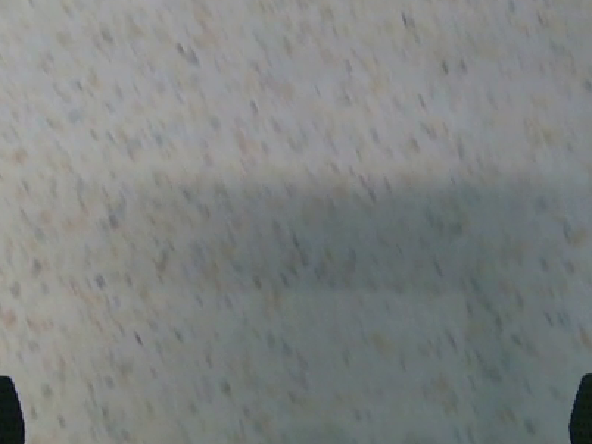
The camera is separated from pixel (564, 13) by 22 cm.
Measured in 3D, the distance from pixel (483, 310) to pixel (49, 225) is 14 cm.
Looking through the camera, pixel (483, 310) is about 18 cm away.
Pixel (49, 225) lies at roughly 19 cm from the camera.
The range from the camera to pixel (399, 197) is 19 cm.
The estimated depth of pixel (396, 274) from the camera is 18 cm.
